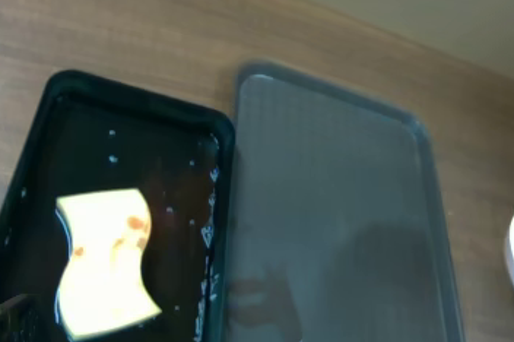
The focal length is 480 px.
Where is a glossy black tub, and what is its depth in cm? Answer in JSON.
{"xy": [37, 180], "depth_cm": 41.7}
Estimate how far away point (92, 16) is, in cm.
53.4
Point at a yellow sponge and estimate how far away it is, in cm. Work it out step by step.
Pixel: (104, 263)
Edge pixels: (96, 191), (111, 332)
Apparent span = sqrt((111 - 96)^2 + (332 - 191)^2) = 142 px
Physical span ≈ 11.6 cm
Distance = focal length * physical span / apparent span = 480 * 11.6 / 142 = 39.2 cm
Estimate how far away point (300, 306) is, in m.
0.474
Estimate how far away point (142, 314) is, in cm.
37.7
